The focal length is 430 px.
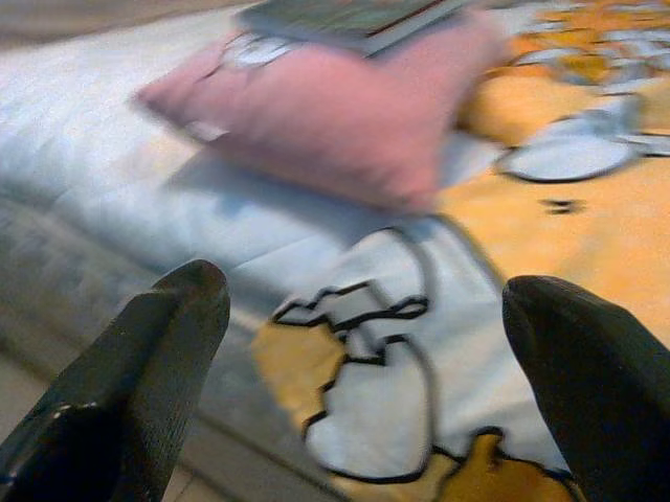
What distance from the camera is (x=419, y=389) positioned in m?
0.27

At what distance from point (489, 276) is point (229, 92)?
0.23m

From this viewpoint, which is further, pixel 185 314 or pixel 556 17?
pixel 556 17

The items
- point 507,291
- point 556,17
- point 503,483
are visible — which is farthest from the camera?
point 556,17

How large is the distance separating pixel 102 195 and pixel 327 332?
296mm

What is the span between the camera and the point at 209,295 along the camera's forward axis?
0.09 m

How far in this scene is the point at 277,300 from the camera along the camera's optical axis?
344 millimetres

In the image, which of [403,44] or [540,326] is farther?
[403,44]

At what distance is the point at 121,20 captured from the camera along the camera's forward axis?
100.8 cm

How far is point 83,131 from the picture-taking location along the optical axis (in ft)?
1.70

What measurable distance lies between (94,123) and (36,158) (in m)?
0.08

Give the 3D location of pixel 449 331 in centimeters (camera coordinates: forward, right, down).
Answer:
(27.1, 7.4, 5.3)

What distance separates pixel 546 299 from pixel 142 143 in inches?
19.62

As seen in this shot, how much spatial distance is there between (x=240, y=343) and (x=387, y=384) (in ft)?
0.49

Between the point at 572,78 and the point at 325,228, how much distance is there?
17.89 inches

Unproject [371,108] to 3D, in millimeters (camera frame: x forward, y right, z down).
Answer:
(303, 27, -99)

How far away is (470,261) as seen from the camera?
0.926 feet

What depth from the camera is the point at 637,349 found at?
0.07 metres

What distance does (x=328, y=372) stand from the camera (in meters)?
0.30

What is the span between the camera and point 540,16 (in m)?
0.99

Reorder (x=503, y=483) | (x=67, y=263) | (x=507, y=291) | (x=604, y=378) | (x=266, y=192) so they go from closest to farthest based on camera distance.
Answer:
(x=604, y=378), (x=507, y=291), (x=503, y=483), (x=266, y=192), (x=67, y=263)

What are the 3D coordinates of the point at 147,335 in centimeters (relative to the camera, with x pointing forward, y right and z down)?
(6.7, -2.9, 1.4)
